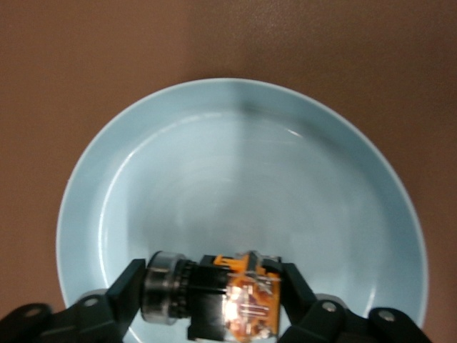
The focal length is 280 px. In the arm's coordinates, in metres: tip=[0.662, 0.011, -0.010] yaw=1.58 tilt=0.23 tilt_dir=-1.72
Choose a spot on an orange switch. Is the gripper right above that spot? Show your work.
Orange switch: pixel (213, 296)
Going straight down, the gripper lands at: (213, 279)
Error right in the picture ≈ 0.013 m
Error up in the picture ≈ 0.011 m (measured parallel to the ground, though from here the point appears below the landing spot)
Picture right, in the arm's axes = (cos(yaw), sin(yaw)) = (cos(1.58), sin(1.58)) = (-0.009, 1.000)
Picture up, in the arm's axes = (-sin(yaw), cos(yaw)) = (-1.000, -0.009)
Move = error right · picture right + error up · picture up = 0.013 · (-0.009, 1.000) + 0.011 · (-1.000, -0.009) = (-0.011, 0.013) m
New position = tip + move = (0.662, 0.011) + (-0.011, 0.013) = (0.651, 0.024) m
Distance to move = √((-0.011)² + 0.013²) = 0.017 m
Lined up (within 0.02 m)? 0.017 < 0.02, so yes
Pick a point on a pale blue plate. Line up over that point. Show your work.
Pale blue plate: pixel (235, 163)
Going straight down, the gripper lands at: (213, 279)
Error right in the picture ≈ 0.017 m
Error up in the picture ≈ 0.068 m
Picture right, in the arm's axes = (cos(yaw), sin(yaw)) = (cos(1.58), sin(1.58)) = (-0.009, 1.000)
Picture up, in the arm's axes = (-sin(yaw), cos(yaw)) = (-1.000, -0.009)
Move = error right · picture right + error up · picture up = 0.017 · (-0.009, 1.000) + 0.068 · (-1.000, -0.009) = (-0.068, 0.016) m
New position = tip + move = (0.662, 0.011) + (-0.068, 0.016) = (0.594, 0.027) m
Distance to move = √((-0.068)² + 0.016²) = 0.070 m
Lined up before moving (within 0.02 m)? 0.070 ≥ 0.02, so no
